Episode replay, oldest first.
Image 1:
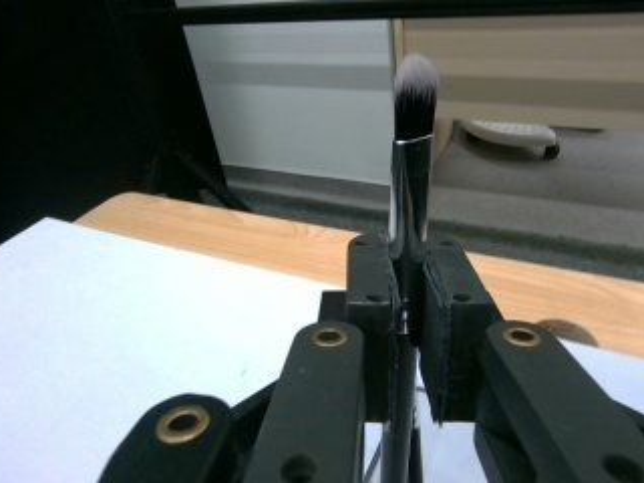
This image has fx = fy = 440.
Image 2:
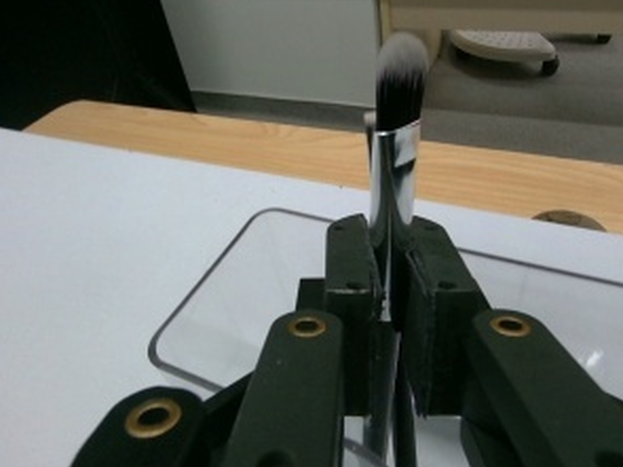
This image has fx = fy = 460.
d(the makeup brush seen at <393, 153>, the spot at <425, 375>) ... 4 centimetres
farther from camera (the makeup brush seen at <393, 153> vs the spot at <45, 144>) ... The spot at <45, 144>
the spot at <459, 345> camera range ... 8 centimetres
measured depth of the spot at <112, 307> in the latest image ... 27 centimetres
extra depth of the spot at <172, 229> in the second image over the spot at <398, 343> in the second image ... 22 centimetres
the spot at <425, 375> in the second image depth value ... 8 centimetres
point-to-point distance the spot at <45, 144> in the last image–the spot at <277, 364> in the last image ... 46 centimetres
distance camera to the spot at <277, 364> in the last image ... 6 centimetres
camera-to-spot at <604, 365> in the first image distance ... 26 centimetres
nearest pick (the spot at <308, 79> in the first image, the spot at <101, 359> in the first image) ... The spot at <101, 359> in the first image
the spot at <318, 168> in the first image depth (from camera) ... 161 centimetres
